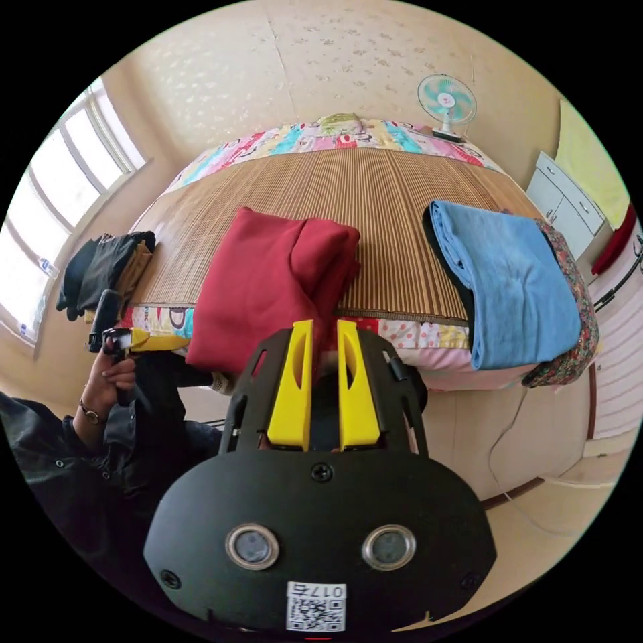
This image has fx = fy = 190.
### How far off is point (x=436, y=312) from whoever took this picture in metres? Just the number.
0.302

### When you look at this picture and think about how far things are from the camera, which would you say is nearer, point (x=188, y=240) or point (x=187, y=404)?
point (x=188, y=240)

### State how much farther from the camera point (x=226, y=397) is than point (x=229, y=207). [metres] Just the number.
0.426

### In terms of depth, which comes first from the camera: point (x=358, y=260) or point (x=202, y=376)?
point (x=358, y=260)

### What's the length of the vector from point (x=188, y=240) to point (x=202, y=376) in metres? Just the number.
0.605

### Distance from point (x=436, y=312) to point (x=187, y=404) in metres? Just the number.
1.370

